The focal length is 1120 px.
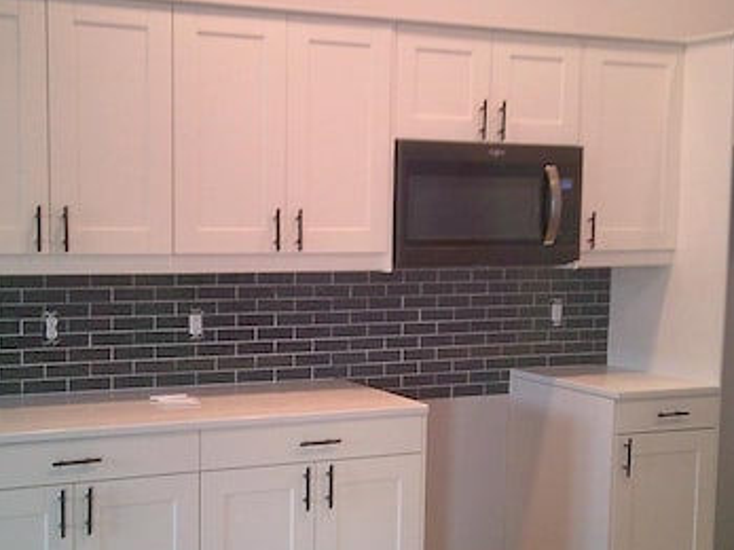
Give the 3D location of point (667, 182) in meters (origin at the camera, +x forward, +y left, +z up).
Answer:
(4.10, -1.09, 0.33)

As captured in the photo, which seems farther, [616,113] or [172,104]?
[616,113]

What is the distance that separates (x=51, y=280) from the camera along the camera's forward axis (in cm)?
345

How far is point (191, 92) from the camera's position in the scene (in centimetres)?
328

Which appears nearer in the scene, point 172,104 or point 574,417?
point 172,104

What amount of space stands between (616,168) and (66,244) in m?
1.96

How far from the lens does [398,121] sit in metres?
3.60

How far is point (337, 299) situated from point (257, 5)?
3.58 ft

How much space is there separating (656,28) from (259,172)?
193 centimetres

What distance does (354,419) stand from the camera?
11.0 ft

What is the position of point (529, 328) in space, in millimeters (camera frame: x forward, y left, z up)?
(4320, -626, -208)

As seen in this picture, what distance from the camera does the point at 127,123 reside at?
3.20 meters

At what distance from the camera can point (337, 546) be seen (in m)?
3.36

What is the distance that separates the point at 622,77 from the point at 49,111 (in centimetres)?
201

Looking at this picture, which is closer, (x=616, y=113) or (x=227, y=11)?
(x=227, y=11)

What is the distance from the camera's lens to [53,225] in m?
3.12

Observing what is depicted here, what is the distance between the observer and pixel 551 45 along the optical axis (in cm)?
385

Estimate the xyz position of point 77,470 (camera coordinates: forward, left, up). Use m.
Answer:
(2.98, 0.78, -0.53)

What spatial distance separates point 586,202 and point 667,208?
36 centimetres

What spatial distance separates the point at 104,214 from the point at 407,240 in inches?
38.5

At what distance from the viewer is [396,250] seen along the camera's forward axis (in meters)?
3.60
